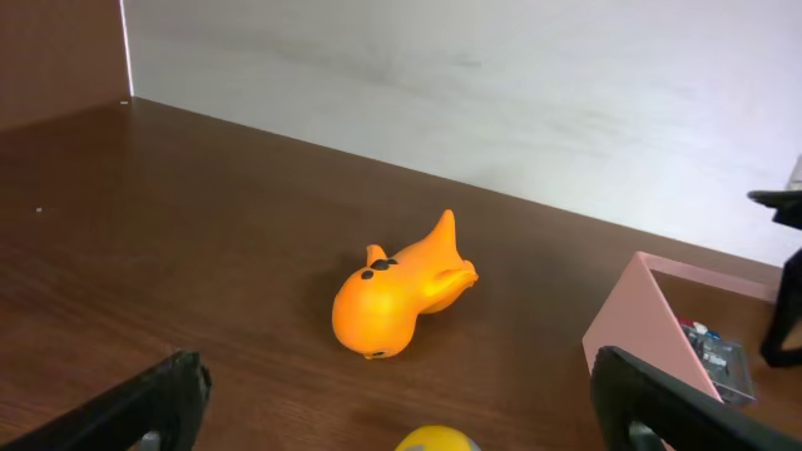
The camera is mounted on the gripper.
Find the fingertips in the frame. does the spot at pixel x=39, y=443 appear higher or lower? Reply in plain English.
The spot at pixel x=39, y=443 is lower in the frame.
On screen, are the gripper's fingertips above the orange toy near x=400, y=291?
No.
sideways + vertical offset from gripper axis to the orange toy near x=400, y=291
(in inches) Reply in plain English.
Aligning the claw with the orange toy near x=400, y=291 in the tool frame takes 0.1 inches to the left and 3.8 inches down.
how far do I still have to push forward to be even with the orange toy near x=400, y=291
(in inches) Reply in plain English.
Depth-wise, along the approach, the orange toy near x=400, y=291 lies in front of the fingers by 6.7 inches.
